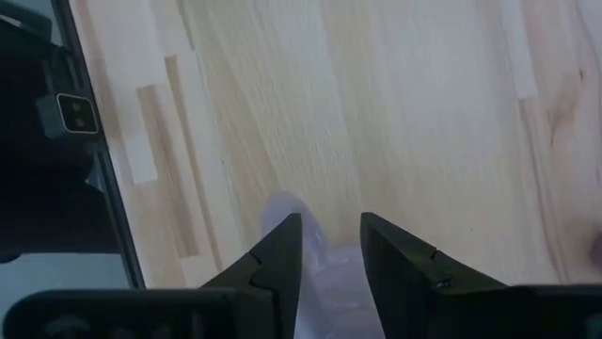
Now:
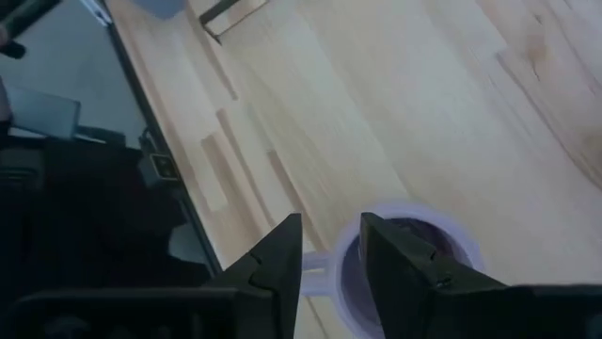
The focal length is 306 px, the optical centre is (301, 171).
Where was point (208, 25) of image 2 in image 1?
out of view
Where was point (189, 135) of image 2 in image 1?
[123, 77]
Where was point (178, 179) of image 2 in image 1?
[97, 132]
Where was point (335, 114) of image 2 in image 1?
[319, 153]
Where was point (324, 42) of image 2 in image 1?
[333, 42]
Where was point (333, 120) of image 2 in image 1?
[315, 160]
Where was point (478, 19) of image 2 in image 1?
[518, 49]
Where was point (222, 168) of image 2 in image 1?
[159, 134]
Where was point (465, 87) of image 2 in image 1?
[496, 174]
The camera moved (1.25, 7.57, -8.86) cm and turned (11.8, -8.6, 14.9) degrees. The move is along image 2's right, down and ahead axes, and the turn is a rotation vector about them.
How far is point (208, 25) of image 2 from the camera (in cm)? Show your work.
Same point in image 1: out of view, so can't triangulate
Depth by eye ~ 30.7 cm
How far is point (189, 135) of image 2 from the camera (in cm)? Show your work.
Same point in image 1: (123, 77)
Lens distortion: small
Corrected for the turn = (123, 77) rotated by (-11.8, 8.6, -14.9) degrees = (175, 184)
Parallax in y = 184 - 135 = 49 px
Pixels from centre = 184 - 171 = 13 px
Depth = (focal length * move down - pixels from centre * move ahead) / parallax = (306 * 7.57 - 13 * (-8.86)) / 49 = (2316.42 - (-115.18)) / 49 = 2431.6 / 49 = 49.6 cm
